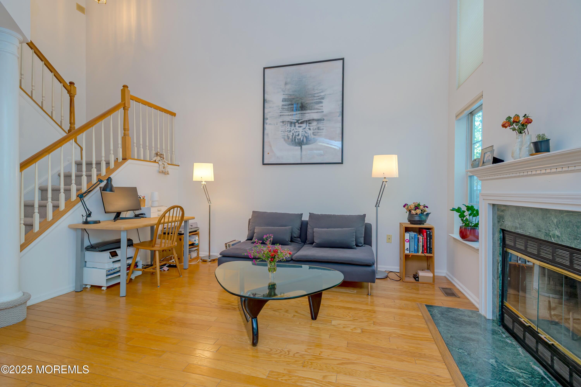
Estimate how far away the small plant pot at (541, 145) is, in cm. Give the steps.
Edges: (532, 145), (549, 145)
Physical size ≈ 10.4 cm
Apparent size = 549 - 532 = 17 px
Focal length ≈ 270 px
Distance = focal length * physical size / apparent size = 270 * 10.4 / 17 = 165.2 cm
